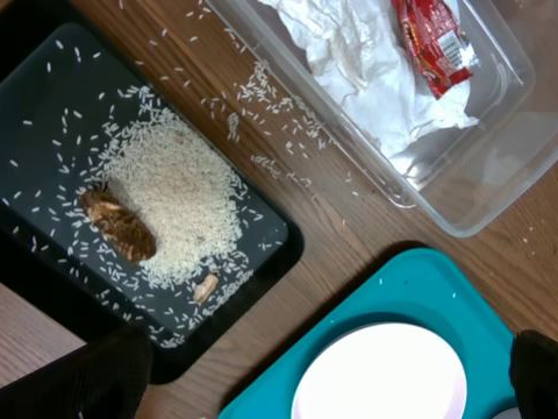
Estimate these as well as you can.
(1) Identify whether the red wrapper at (438, 45) is left or right of the gripper in the image. Answer in JSON.
Solution: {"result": "right"}
(2) How much up-down offset separates the red wrapper at (438, 45) from the TCP's approach line in the tool frame in inches? Answer in JSON. Count down as positive.
Solution: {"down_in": -2.3}
(3) Could you tell me the side and height adjustment to line the gripper up with the black tray at (20, 93) in inches? Answer in JSON. Use signs: + is left and down.
Solution: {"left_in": 9.3, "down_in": -1.1}
